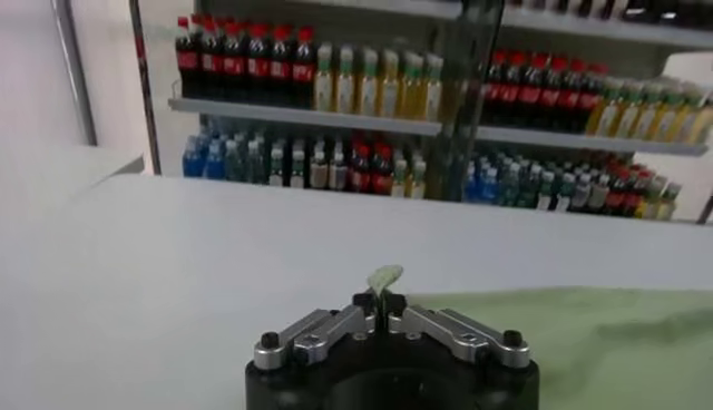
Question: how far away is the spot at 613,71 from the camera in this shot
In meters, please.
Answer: ~1.515 m

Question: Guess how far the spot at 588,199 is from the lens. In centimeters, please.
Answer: ~136.1 cm

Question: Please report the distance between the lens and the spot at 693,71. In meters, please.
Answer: ~1.439 m

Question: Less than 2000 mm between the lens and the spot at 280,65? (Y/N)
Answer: Y

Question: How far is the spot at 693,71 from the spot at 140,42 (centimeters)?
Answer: ~197.6 cm

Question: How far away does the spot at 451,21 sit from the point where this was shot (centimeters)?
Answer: ~119.3 cm

